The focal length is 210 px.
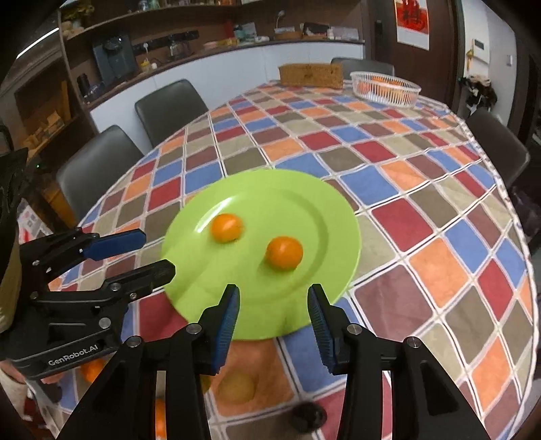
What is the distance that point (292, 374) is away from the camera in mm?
142

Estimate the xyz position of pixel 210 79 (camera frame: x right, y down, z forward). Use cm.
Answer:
(-41.1, -99.8, 104.4)

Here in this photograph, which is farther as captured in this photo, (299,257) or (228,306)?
(299,257)

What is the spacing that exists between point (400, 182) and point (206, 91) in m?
1.30

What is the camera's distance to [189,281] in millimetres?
195

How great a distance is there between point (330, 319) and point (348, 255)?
0.11 m

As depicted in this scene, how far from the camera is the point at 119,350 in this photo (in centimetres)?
5.6

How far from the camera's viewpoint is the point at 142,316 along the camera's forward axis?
7.39 inches

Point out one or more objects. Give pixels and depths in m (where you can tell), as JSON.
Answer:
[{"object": "plate", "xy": [321, 217], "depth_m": 0.225}, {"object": "orange", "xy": [91, 369]}]

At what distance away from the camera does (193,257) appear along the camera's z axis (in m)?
0.22

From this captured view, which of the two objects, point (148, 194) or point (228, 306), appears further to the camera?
point (148, 194)

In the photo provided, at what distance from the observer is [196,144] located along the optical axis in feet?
1.42

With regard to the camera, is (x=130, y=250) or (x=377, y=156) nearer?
(x=130, y=250)

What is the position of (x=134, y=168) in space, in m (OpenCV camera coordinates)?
(-0.357, -0.167, 0.432)

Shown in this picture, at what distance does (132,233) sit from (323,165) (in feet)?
0.90

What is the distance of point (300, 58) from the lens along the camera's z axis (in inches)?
51.41

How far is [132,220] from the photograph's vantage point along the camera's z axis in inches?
11.59

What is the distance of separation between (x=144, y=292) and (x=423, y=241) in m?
0.27
